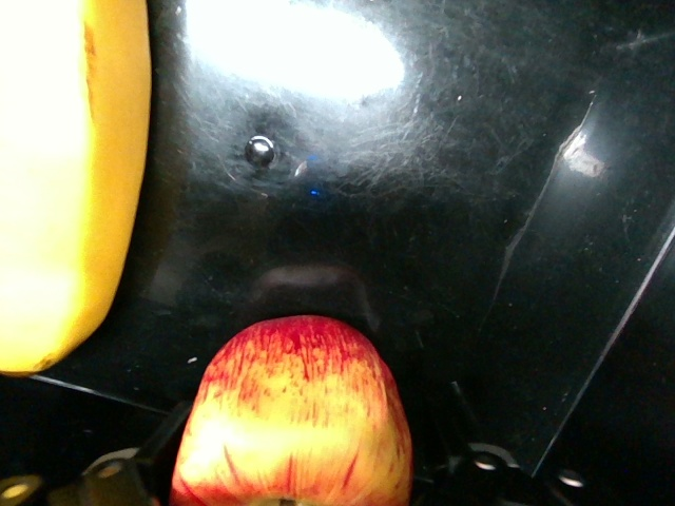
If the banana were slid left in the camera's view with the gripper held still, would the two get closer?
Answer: No
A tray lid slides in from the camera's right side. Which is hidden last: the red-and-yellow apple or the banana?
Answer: The banana
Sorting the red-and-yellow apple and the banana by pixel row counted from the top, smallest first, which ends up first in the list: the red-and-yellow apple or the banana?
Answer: The banana
